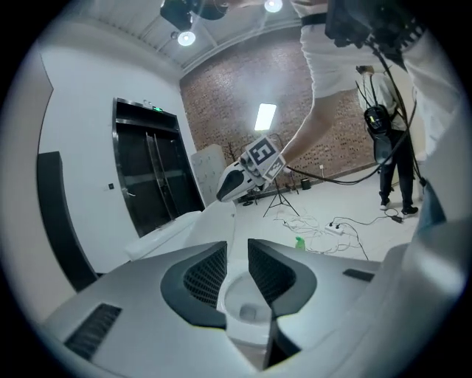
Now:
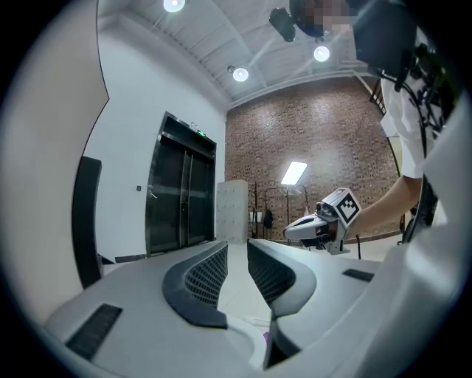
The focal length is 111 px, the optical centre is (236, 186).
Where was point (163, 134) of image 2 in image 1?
[117, 122]
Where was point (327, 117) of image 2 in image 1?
[286, 64]
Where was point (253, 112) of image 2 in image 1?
[208, 74]
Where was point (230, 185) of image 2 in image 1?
[204, 154]
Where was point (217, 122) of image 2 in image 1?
[172, 94]
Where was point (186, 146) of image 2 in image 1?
[146, 126]
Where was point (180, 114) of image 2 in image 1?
[130, 96]
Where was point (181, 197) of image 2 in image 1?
[157, 181]
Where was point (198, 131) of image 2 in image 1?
[154, 108]
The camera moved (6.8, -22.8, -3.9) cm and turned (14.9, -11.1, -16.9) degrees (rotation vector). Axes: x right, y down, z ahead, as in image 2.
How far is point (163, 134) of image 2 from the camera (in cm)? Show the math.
In image 1: (117, 122)
Lens distortion: too large to triangulate
Depth by eye ≈ 213.3 cm
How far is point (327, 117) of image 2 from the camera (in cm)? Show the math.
In image 1: (286, 64)
Lens distortion: too large to triangulate
Depth by eye ≈ 243.8 cm
